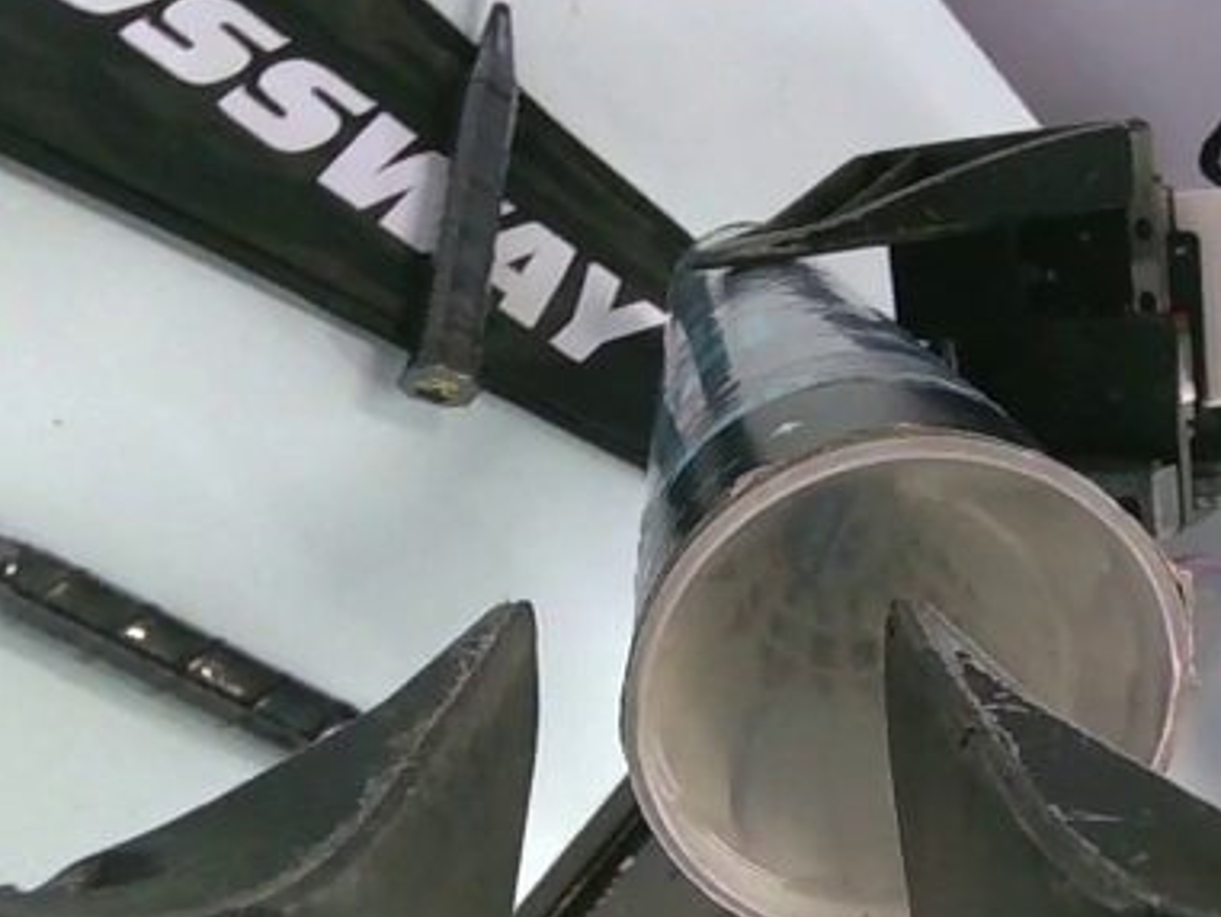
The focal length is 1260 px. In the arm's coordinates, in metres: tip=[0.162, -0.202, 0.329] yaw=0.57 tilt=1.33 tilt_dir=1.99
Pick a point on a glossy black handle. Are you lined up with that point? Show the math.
Glossy black handle: pixel (447, 360)
Where the gripper would land if it went straight down: (669, 649)
Offset right in the image ≈ 0.056 m, ignoring height (the point only appears left of the landing spot because of the viewpoint)
Offset up in the image ≈ 0.187 m
Image right, in the arm's axes = (cos(yaw), sin(yaw)) = (cos(0.57), sin(0.57)) = (0.842, 0.540)
Image up, in the arm's axes = (-sin(yaw), cos(yaw)) = (-0.540, 0.842)
Move = offset right × image right + offset up × image up = 0.056 × (0.842, 0.540) + 0.187 × (-0.540, 0.842) = (-0.054, 0.188) m
Target = tip + move = (0.162, -0.202) + (-0.054, 0.188) = (0.108, -0.014) m
Length of the move = √((-0.054)² + 0.188²) = 0.196 m
Lined up (within 0.02 m)? 0.196 ≥ 0.02, so no
